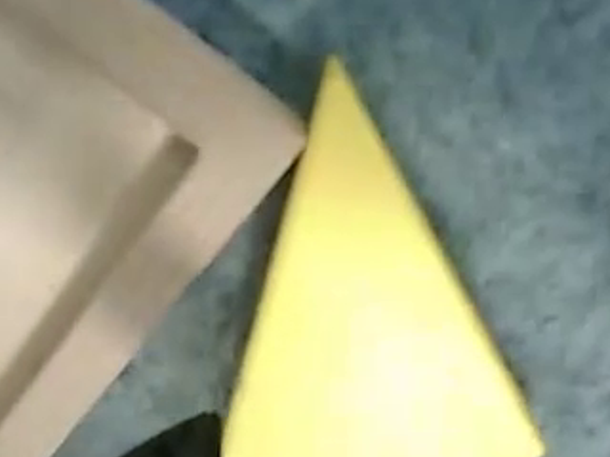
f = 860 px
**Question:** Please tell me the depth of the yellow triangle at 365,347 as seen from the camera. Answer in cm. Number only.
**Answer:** 12.8

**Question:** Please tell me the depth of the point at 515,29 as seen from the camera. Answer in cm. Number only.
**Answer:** 11.5

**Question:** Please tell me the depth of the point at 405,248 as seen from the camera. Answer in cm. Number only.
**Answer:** 12.1

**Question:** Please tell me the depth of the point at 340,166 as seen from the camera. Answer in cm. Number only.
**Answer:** 11.7

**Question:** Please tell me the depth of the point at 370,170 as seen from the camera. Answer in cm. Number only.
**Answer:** 11.7

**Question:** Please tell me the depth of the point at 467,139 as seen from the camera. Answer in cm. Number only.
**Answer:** 12.1

